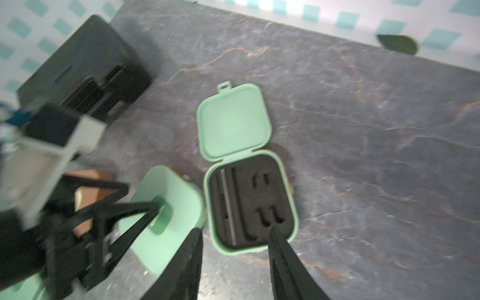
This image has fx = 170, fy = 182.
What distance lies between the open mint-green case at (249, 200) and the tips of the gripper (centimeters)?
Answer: 13.3 cm
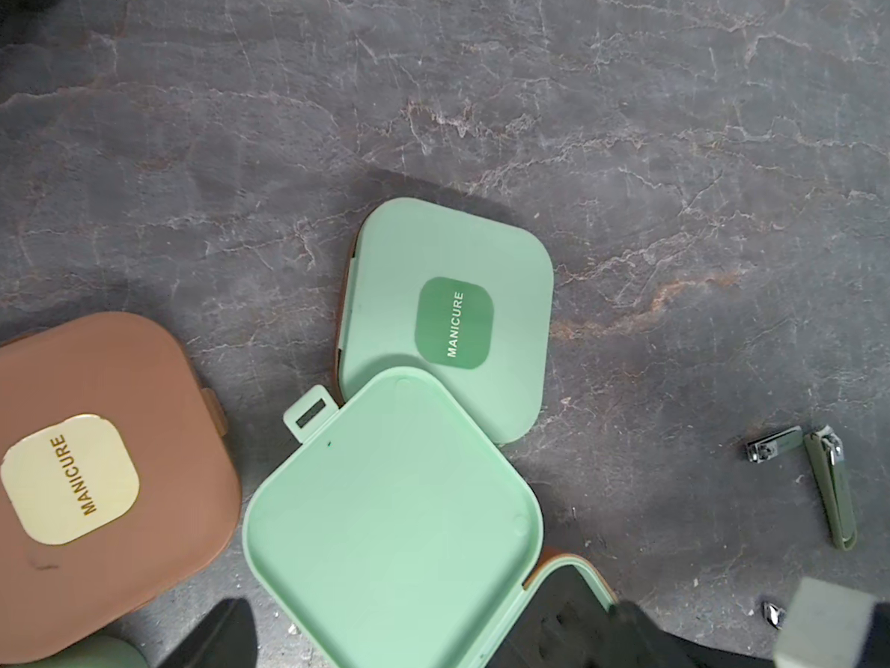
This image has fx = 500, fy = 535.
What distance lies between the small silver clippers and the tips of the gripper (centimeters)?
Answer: 33.9 cm
